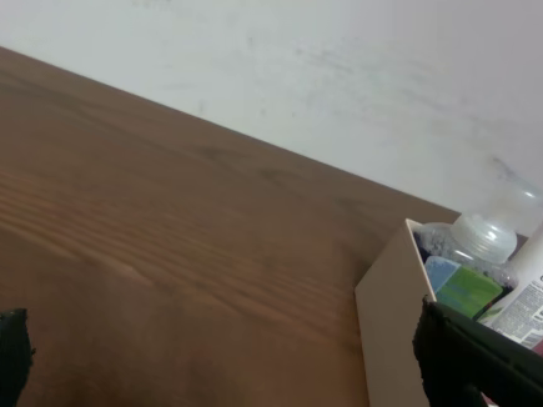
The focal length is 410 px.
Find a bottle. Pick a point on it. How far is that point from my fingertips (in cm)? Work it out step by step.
Where the fingertips would meet: at (211, 327), depth ≈ 9.5 cm
Bottle: at (468, 246), depth ≈ 29.8 cm
Ahead = object depth − fingertip depth = 29.8 − 9.5 = 20.3 cm
Right of the fingertips ≈ 18.8 cm
Down from the fingertips ≈ 1.3 cm
Straight-line distance = √(ahead² + right² + down²) = √(20.3² + 18.8² + 1.3²) = 27.7 cm
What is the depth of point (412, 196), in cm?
63.1
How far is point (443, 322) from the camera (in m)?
0.09
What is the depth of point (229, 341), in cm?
29.6
